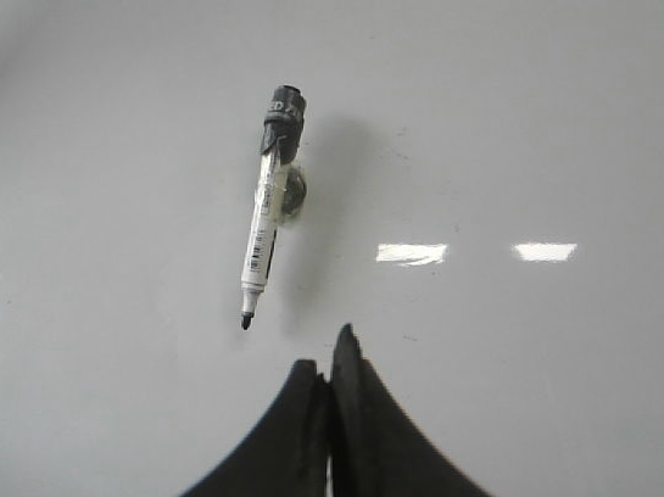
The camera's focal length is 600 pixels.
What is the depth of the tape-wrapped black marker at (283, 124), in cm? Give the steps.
Physical size ≈ 3.3 cm
Opposite edges: (278, 146), (292, 87)
Apparent size = √((292 - 278)² + (146 - 87)²) = 61 px
Distance from the camera = focal length · physical size / apparent size = 600 · 3.3 / 61 = 32.5 cm
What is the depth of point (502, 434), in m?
0.346
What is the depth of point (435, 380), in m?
0.348
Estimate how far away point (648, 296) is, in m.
0.348
